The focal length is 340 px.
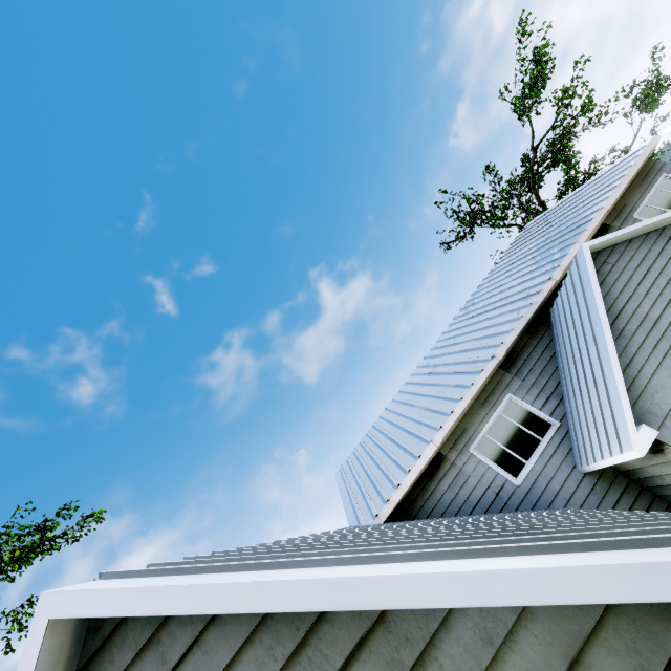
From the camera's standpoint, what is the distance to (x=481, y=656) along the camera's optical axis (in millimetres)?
1662

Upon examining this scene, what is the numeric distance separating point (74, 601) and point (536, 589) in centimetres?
272

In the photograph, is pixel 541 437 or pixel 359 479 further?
pixel 359 479

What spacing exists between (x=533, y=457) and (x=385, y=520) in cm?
415

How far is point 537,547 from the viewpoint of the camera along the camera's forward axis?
1869 millimetres

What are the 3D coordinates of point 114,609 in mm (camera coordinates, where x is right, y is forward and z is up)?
(-1353, 2057, -1681)

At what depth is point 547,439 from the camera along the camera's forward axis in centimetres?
872

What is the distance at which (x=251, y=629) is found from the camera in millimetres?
2031

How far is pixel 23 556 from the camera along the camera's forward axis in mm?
11727

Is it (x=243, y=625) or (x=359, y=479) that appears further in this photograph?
(x=359, y=479)

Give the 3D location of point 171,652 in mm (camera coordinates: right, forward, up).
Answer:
(-1038, 2123, -2007)

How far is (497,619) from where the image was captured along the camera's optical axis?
67.1 inches

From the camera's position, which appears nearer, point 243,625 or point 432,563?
point 432,563

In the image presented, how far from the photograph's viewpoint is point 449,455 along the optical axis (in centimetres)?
931

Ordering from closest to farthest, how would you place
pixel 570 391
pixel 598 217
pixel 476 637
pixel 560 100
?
pixel 476 637, pixel 570 391, pixel 598 217, pixel 560 100

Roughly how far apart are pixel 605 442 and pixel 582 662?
6382 millimetres

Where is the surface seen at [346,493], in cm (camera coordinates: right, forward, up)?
(39, 1193, -561)

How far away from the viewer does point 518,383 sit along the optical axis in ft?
31.3

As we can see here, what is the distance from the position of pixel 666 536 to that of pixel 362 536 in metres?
3.25

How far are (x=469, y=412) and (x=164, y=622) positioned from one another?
8920mm

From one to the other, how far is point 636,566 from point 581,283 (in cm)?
752

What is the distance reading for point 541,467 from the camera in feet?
27.9

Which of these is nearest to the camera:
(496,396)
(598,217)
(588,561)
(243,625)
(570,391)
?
(588,561)
